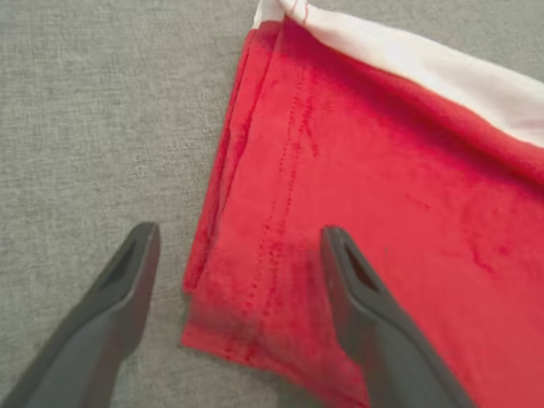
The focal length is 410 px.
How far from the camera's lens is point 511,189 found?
15.3 cm

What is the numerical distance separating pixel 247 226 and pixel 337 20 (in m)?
0.082

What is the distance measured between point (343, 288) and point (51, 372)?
0.190 feet

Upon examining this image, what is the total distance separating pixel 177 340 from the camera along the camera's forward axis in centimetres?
10.8

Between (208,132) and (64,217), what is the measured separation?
0.056m

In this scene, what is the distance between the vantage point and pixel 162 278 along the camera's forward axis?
11.3 cm

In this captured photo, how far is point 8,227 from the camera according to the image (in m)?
0.106

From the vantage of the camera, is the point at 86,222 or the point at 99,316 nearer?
the point at 99,316

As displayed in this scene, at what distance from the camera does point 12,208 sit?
0.108 m

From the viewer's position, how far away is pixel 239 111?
0.139 meters

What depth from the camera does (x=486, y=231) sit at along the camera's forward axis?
0.473 ft

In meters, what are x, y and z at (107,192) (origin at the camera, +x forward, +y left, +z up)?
(0.120, 0.051, 0.004)

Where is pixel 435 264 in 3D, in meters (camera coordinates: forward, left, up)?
(0.132, -0.051, -0.019)

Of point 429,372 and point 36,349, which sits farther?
point 36,349

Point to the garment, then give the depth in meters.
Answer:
(441, 246), 0.137 meters

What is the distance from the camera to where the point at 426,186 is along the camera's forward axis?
147 mm

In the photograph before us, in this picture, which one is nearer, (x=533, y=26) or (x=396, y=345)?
(x=396, y=345)

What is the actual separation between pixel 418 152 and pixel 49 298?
13.1cm
